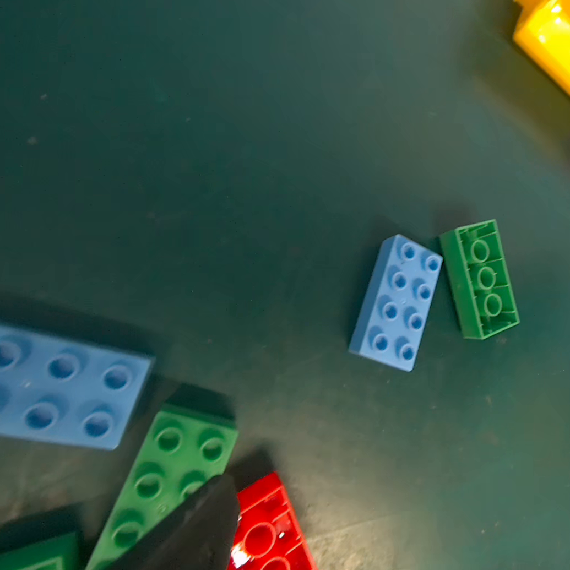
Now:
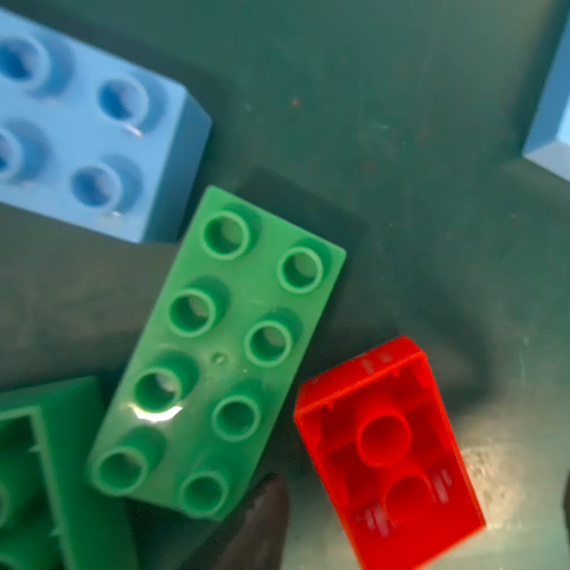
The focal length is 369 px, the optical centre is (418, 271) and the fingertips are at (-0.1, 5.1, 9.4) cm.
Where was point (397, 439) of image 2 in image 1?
[267, 539]
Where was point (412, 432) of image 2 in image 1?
[276, 534]
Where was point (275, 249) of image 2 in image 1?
[197, 442]
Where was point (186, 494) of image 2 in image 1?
out of view
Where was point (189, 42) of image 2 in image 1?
[145, 316]
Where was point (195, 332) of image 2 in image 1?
[151, 498]
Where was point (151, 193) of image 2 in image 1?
[125, 420]
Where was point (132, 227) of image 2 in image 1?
[113, 441]
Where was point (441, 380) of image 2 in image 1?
[298, 496]
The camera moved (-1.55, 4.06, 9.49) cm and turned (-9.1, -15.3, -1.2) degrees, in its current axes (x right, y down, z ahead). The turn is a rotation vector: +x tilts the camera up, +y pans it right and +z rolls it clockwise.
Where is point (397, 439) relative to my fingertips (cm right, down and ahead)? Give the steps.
In image 1: (267, 539)
Lens distortion: small
With the camera's turn undone = (267, 539) rotated by (9.1, 15.3, 1.2) degrees = (377, 443)
Disparity in x = 377 - 397 = -20 px
Pixels from centre = 377 - 418 = -41 px
Depth = (focal length × move right - pixels from centre × move ahead) / disparity = (369 × (-1.55) - (-41) × 9.49) / (-20) = (-571.95 - (-389.09)) / (-20) = -182.86 / (-20) = 9.1 cm
Right of the camera ≈ -0.5 cm
Down from the camera ≈ 3.9 cm
From the fingertips = (right, down, depth) - fingertips = (-0.5, 3.9, 9.1) - (-0.1, 5.1, 9.4) = (-0.4, -1.2, -0.3) cm
Would the fingertips close on that exact spot? maybe
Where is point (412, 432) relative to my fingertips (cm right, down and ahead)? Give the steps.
In image 1: (276, 534)
Lens distortion: small
With the camera's turn undone = (276, 534) rotated by (9.1, 15.3, 1.2) degrees = (384, 440)
Disparity in x = 384 - 412 = -28 px
Pixels from centre = 384 - 418 = -34 px
Depth = (focal length × move right - pixels from centre × move ahead) / disparity = (369 × (-1.55) - (-34) × 9.49) / (-28) = (-571.95 - (-322.66)) / (-28) = -249.29 / (-28) = 8.9 cm
Right of the camera ≈ -0.1 cm
Down from the camera ≈ 3.6 cm
From the fingertips = (right, down, depth) - fingertips = (-0.1, 3.6, 8.9) - (-0.1, 5.1, 9.4) = (0.0, -1.5, -0.5) cm
Would the fingertips close on that exact spot? maybe
